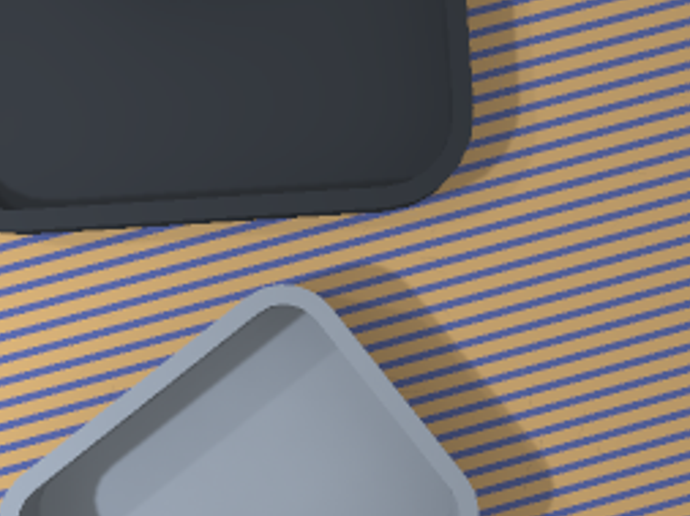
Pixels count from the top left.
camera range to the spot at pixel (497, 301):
41.0 centimeters
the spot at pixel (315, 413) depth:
40.4 centimeters
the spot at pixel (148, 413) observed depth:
40.4 centimeters
